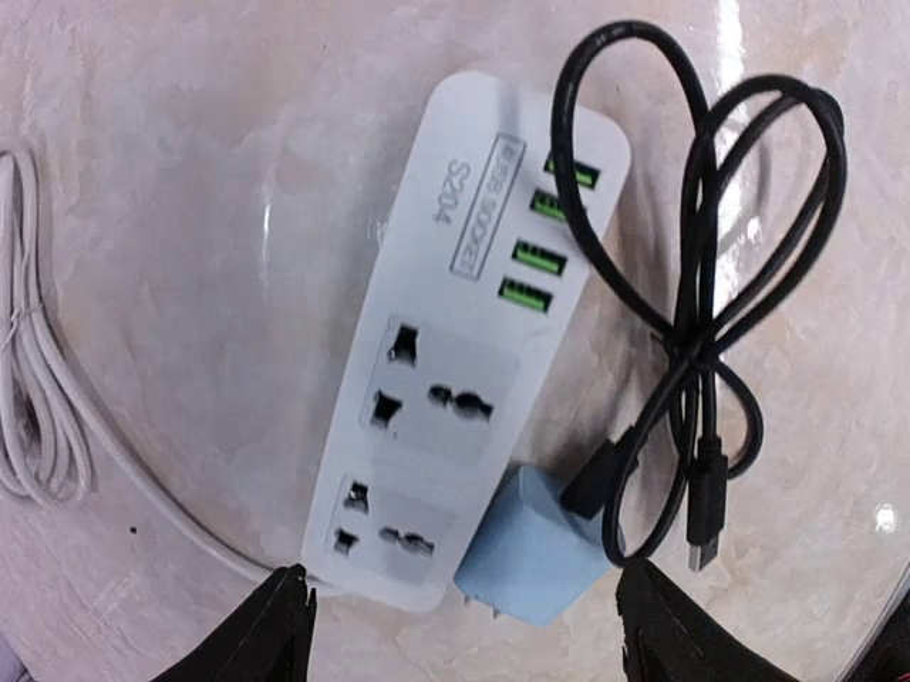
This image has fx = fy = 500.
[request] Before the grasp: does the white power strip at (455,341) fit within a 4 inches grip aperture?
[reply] yes
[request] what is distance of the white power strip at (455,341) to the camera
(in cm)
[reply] Somewhere near 12.2 centimeters.
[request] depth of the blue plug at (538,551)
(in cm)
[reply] Around 13.9 centimeters.
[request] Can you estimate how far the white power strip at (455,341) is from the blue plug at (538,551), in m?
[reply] Roughly 0.069 meters in a straight line.
